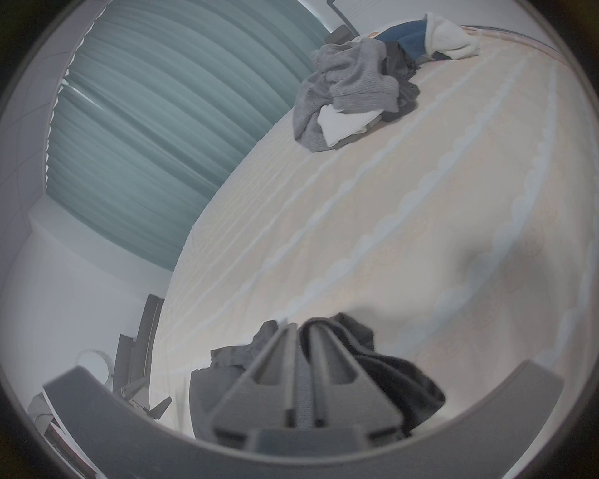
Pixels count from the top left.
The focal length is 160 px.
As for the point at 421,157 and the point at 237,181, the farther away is the point at 237,181.
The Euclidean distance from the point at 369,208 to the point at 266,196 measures 24.2 cm.
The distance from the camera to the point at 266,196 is 33.5 cm.
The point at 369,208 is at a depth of 14.6 cm.
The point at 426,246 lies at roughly 9.6 cm from the camera.
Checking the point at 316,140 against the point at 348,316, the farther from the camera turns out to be the point at 316,140.
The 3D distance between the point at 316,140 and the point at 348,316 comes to 27.4 cm.
